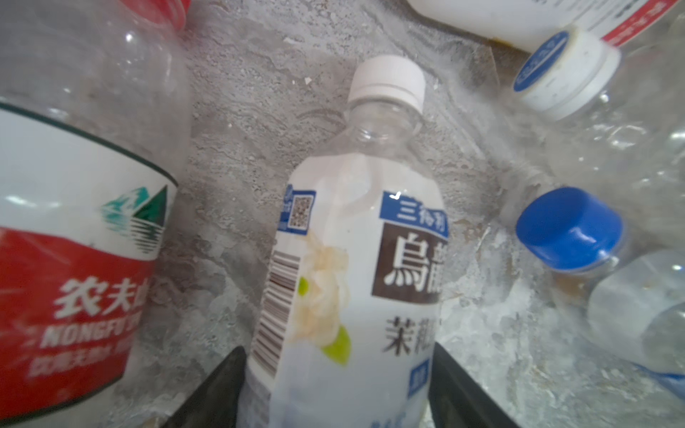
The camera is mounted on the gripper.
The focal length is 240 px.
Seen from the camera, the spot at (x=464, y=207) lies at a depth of 13.4 centimeters.
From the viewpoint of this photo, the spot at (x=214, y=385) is 7.3 centimeters away.
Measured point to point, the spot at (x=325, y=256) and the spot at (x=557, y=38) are 13.2 centimeters apart.
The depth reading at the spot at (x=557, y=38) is 10.3 centimeters.
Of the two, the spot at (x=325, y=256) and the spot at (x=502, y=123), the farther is the spot at (x=502, y=123).
